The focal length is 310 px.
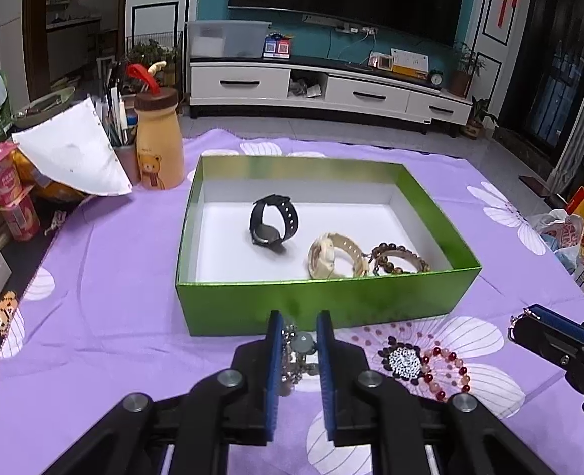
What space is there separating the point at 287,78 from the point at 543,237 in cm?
159.1

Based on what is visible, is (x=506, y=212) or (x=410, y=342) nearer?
(x=410, y=342)

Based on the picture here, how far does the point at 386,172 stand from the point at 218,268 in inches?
10.21

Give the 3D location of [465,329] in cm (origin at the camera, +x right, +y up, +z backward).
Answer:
(19.1, -10.1, -29.1)

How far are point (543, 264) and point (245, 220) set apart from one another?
489mm

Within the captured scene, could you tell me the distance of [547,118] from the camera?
1982 millimetres

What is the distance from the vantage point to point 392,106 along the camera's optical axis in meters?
1.903

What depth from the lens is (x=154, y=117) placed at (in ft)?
1.171

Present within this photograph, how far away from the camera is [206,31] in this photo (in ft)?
4.717

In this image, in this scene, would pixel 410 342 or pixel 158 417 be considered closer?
pixel 158 417

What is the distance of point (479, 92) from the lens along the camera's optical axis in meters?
2.137

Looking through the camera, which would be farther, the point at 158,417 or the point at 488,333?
the point at 488,333

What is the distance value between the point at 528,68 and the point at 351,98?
6.439 ft

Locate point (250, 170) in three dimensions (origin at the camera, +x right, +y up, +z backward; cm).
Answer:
(-5.2, 8.4, -38.1)

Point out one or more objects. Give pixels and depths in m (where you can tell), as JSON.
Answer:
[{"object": "green box", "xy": [327, 306]}, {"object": "cream watch", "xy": [328, 255], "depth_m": 0.298}, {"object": "brown bead bracelet", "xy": [398, 258]}, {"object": "black watch", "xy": [273, 223]}, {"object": "silver-green beaded chain", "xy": [298, 349]}, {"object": "white paper", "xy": [72, 155], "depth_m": 0.351}]

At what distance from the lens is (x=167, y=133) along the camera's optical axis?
38.0 cm

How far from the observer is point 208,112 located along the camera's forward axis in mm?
1792

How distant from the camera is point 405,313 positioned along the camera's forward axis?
285 millimetres
